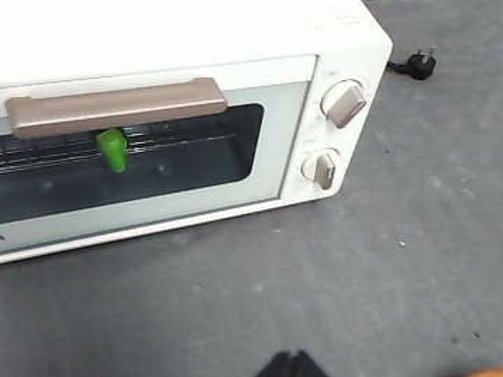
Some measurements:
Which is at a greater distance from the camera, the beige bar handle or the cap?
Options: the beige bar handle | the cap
the cap
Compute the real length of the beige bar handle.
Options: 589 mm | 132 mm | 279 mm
132 mm
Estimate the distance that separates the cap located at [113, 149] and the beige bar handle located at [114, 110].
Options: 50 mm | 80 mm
80 mm
